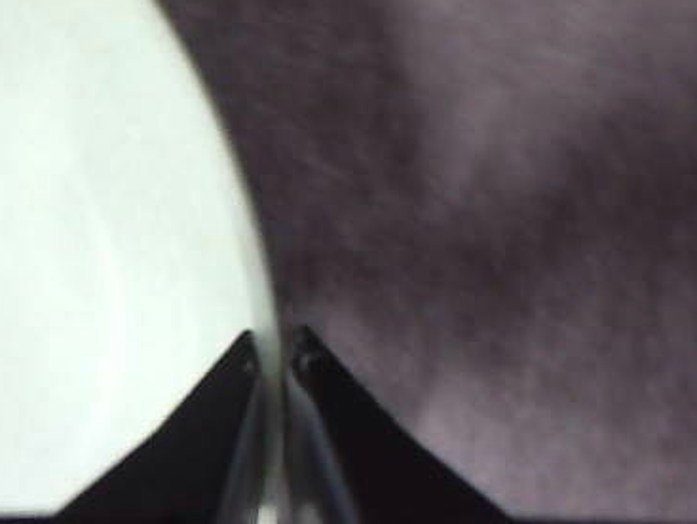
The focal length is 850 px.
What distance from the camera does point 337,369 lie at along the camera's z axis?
4.61 inches

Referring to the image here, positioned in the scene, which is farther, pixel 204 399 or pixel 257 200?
pixel 257 200

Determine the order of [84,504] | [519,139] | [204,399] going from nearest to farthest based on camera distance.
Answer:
[84,504] < [204,399] < [519,139]

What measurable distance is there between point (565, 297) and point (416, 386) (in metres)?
0.029

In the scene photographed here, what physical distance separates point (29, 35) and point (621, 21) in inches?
3.81

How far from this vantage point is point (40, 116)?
14.8cm

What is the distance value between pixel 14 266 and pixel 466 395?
8.6 centimetres

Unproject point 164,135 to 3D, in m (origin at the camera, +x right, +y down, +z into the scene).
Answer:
(-0.031, -0.021, 0.140)

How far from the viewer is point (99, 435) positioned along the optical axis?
0.160 metres

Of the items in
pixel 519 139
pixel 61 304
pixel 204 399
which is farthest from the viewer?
pixel 61 304

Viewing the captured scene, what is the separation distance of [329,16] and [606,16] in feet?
0.142

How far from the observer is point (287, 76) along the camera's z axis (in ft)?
0.473

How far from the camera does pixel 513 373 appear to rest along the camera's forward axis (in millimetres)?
140

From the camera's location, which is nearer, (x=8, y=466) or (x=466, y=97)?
(x=466, y=97)

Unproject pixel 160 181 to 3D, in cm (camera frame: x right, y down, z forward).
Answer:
(-3.2, -1.4, 14.3)

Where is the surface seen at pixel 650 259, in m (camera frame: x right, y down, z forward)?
(0.043, -0.001, 0.129)

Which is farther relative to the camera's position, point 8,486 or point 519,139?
point 8,486

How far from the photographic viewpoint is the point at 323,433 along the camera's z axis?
9.8cm

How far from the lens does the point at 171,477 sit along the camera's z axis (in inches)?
3.44

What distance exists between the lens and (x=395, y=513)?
3.28 inches

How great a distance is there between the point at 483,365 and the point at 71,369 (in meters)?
0.076

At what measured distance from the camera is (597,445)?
0.137 m
